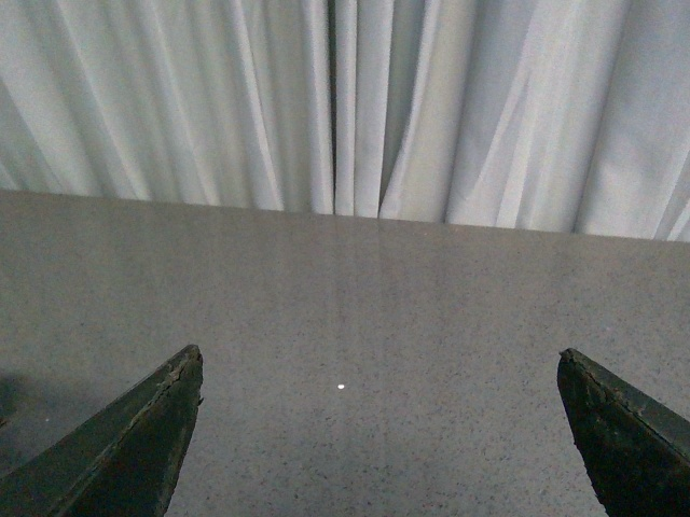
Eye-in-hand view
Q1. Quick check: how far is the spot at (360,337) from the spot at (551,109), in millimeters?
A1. approx. 376 millimeters

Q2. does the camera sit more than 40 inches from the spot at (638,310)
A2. nope

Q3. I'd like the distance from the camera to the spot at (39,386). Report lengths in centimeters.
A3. approx. 40.1 centimeters

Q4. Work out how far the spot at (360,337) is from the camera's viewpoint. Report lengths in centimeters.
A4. approx. 44.7 centimeters

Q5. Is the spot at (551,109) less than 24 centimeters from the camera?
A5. nope

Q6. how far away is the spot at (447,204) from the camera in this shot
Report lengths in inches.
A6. approx. 25.7 inches

